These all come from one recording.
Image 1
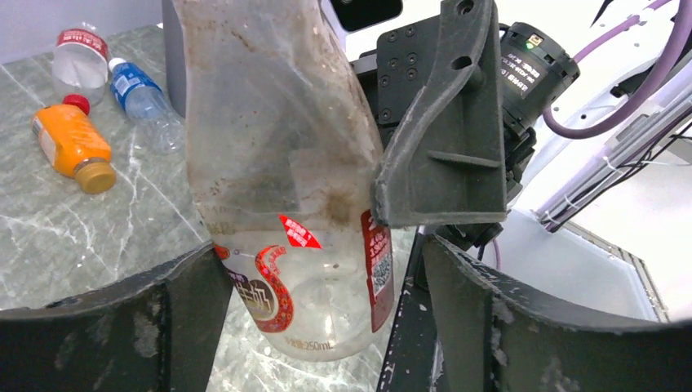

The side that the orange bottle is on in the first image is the left.
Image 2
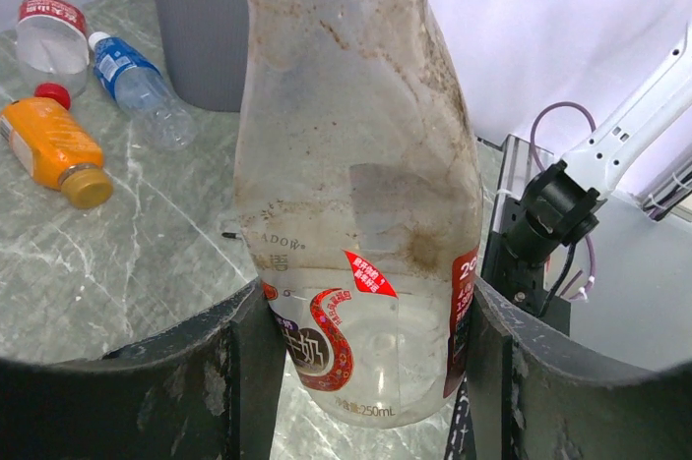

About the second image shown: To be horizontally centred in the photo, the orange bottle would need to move right.
